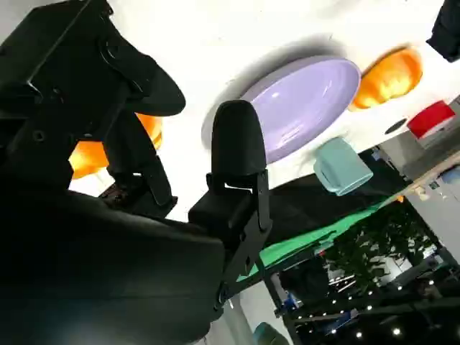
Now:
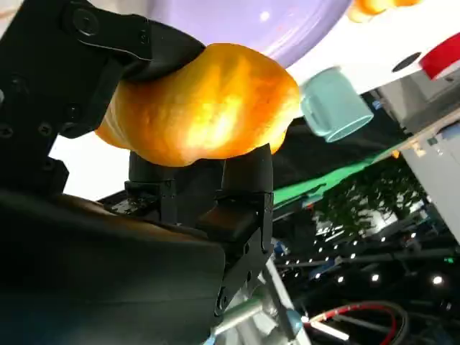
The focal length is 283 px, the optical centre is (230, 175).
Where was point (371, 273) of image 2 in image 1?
[391, 327]
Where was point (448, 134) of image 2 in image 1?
[447, 178]
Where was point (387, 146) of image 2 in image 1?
[390, 193]
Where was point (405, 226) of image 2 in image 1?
[421, 272]
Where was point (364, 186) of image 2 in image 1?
[373, 232]
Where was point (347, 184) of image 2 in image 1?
[356, 230]
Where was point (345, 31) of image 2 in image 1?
[344, 114]
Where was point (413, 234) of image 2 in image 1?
[431, 281]
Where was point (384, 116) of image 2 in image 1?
[384, 166]
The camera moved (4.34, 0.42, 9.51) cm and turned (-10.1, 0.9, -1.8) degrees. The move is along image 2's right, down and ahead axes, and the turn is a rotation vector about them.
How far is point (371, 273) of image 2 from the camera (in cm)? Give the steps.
In image 1: (391, 327)
Lens distortion: small
With the camera's turn undone = (391, 327) rotated by (10.1, -0.9, 1.8) degrees = (370, 271)
Disparity in y = 271 − 273 = -2 px, too small to triangulate
Depth by eye ≈ 463.5 cm
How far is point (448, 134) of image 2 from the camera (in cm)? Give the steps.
In image 1: (447, 178)
Lens distortion: small
With the camera's turn undone = (447, 178) rotated by (10.1, -0.9, 1.8) degrees = (443, 135)
Disparity in x = 443 − 448 = -5 px, too small to triangulate
Depth by eye ≈ 198.4 cm
